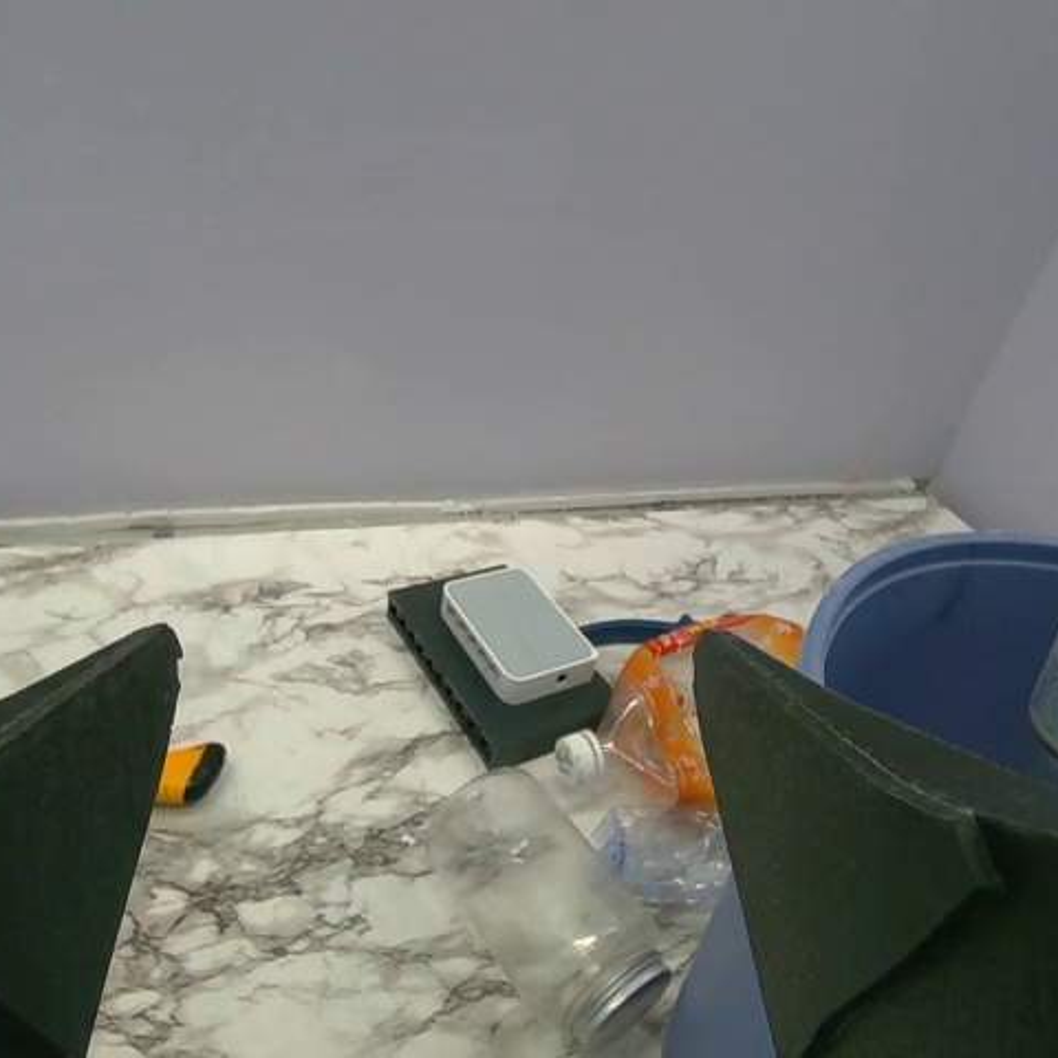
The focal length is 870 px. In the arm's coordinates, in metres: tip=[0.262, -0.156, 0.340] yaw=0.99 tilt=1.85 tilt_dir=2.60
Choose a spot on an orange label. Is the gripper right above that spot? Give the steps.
Orange label: at (671, 719)
Going straight down, the gripper lands: below the image
Error right in the image ≈ 0.171 m
Error up in the image ≈ 0.269 m
Image right, in the arm's axes = (cos(yaw), sin(yaw)) = (cos(0.99), sin(0.99)) = (0.549, 0.836)
Image up, in the arm's axes = (-sin(yaw), cos(yaw)) = (-0.836, 0.549)
Move = error right × image right + error up × image up = 0.171 × (0.549, 0.836) + 0.269 × (-0.836, 0.549) = (-0.131, 0.291) m
Goal = tip + move = (0.262, -0.156) + (-0.131, 0.291) = (0.131, 0.135) m
Distance to move = √((-0.131)² + 0.291²) = 0.319 m
Lined up (within 0.02 m)? 0.319 ≥ 0.02, so no
